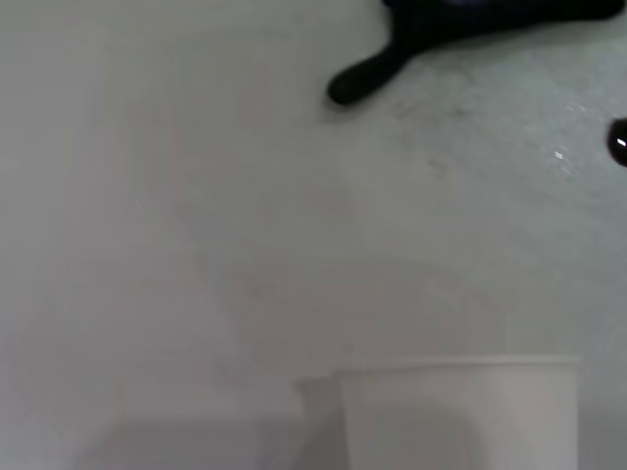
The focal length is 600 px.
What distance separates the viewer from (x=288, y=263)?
24.1 centimetres

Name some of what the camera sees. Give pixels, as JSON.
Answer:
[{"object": "stain", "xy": [619, 143]}]

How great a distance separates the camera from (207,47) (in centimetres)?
28.0

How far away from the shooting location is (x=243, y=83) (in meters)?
0.272

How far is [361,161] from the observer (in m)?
0.252

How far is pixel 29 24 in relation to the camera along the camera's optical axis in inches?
11.66

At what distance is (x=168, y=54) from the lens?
0.920 ft

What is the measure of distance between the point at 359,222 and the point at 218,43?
11.1 cm

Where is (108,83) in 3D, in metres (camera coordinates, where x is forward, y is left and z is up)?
(0.279, 0.092, 0.071)

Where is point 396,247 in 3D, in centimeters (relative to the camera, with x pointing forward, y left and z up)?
(23.9, -3.6, -0.4)

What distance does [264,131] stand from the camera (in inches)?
10.37

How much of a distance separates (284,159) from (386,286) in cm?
7.1

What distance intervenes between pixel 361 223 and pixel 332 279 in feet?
0.086

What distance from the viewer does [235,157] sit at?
0.855ft

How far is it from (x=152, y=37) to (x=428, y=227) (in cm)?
15.8
